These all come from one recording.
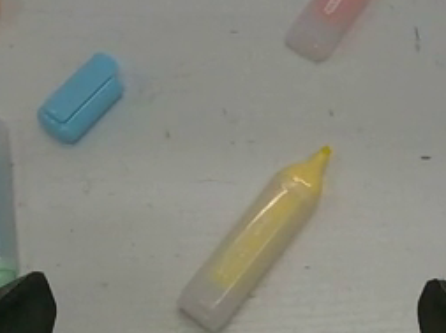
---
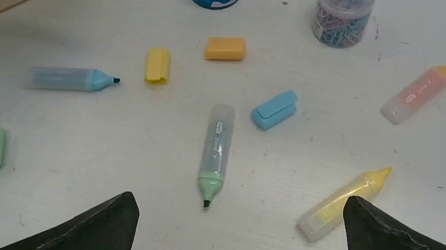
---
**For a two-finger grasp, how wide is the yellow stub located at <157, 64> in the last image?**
Just about 25 mm.

